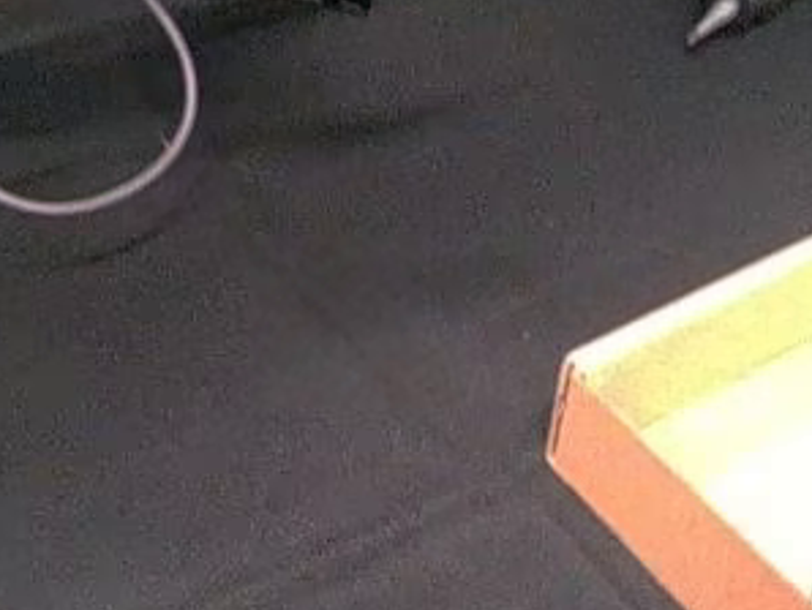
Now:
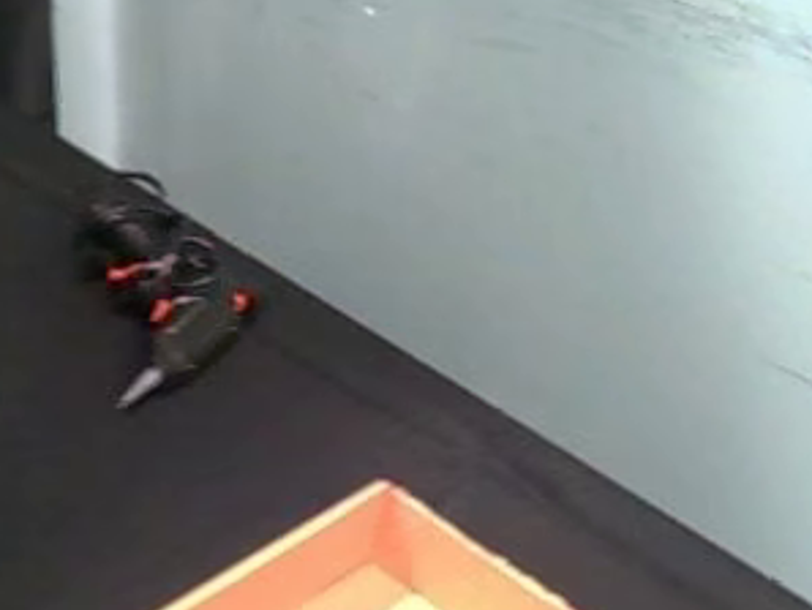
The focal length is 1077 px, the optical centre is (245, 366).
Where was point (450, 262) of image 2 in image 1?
out of view
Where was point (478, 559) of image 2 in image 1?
out of view
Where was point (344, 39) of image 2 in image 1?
out of view
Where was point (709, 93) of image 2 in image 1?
out of view
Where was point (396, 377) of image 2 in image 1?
out of view
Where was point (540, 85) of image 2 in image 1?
out of view
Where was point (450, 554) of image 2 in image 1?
out of view
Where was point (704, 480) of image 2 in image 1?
out of view
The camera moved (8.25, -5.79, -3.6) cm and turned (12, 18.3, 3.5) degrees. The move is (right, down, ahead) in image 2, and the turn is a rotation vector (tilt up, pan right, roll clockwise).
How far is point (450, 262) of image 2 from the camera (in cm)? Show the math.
In image 1: out of view, so can't triangulate
Depth by eye ≈ 89.6 cm
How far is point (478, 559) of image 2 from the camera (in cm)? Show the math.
In image 1: out of view, so can't triangulate
Depth by eye ≈ 40.2 cm
